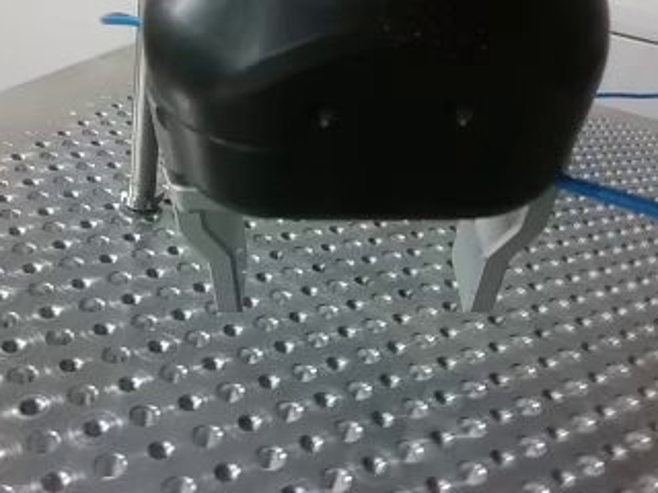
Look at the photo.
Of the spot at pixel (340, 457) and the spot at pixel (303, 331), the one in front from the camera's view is the spot at pixel (340, 457).
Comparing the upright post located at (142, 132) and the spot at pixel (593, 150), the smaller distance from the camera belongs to the upright post located at (142, 132).
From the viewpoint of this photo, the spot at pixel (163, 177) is 12.6 inches away.
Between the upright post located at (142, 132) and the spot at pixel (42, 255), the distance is 2.7 inches.
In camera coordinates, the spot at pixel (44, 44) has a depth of 50.3 inches.
